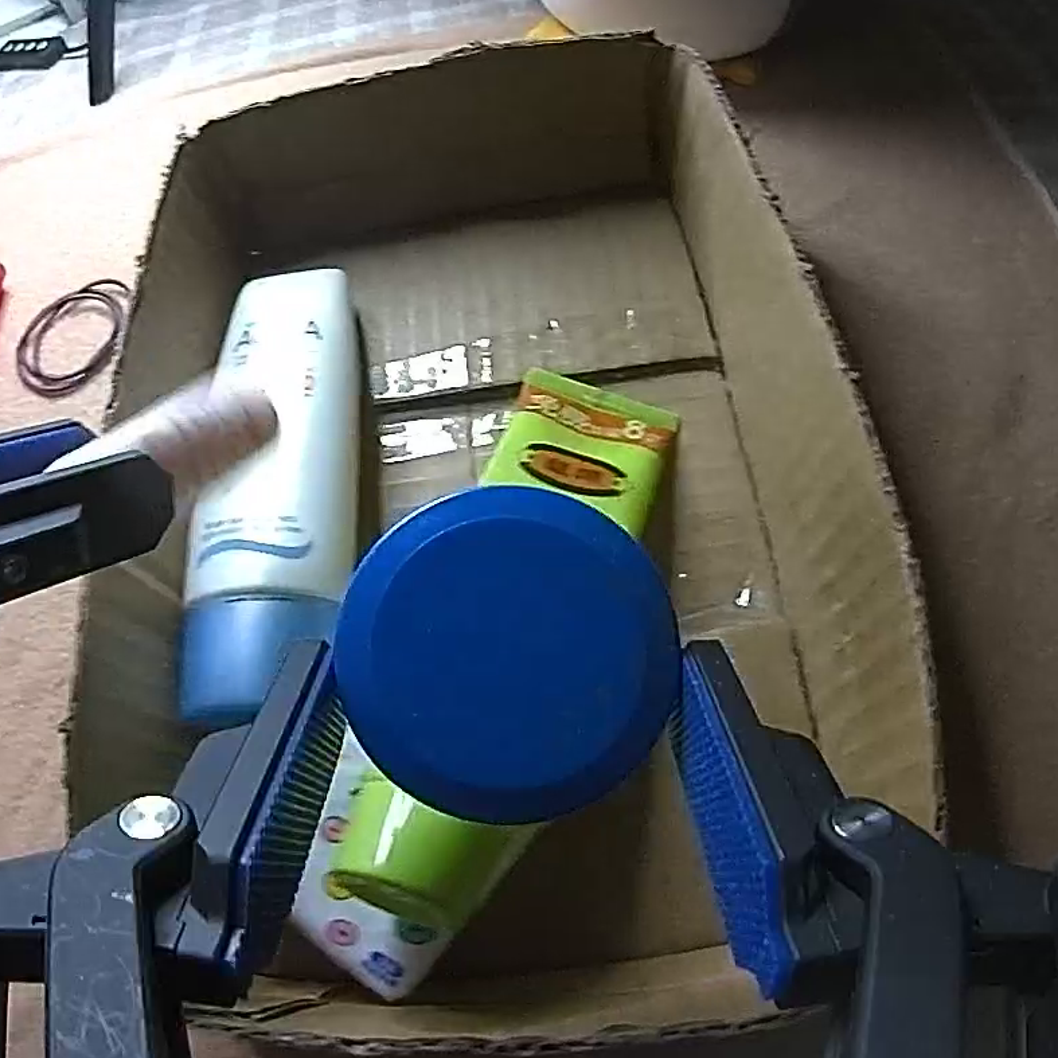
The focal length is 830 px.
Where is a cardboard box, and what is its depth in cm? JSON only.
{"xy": [783, 266], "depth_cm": 19.5}
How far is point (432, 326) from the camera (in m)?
0.266
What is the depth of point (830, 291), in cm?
26.0
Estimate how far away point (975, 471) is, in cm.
22.1
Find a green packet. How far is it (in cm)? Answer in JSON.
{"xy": [580, 464], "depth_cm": 21.3}
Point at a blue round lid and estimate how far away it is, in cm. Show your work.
Pixel: (512, 656)
Opposite edges: (359, 572), (657, 740)
Size in the image = √((657 − 359)² + (740 − 572)²) = 342 px
Actual size ≈ 4.8 cm
Distance = focal length × actual size / size in the image = 830 × 4.8 / 342 = 11.6 cm
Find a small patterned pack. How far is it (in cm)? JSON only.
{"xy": [363, 926], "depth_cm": 15.3}
